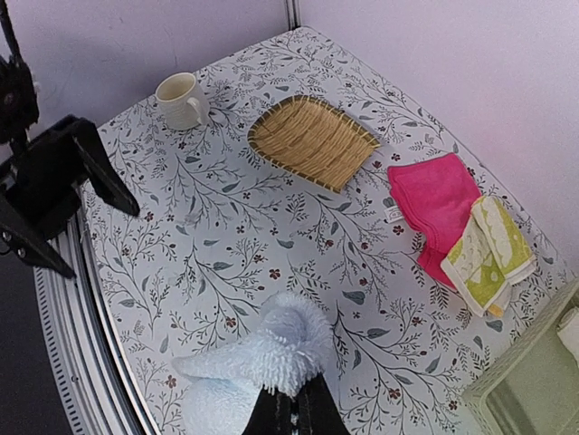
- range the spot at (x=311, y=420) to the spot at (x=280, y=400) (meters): 0.012
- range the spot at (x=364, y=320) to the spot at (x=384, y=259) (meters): 0.095
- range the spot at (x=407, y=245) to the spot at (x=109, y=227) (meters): 0.529
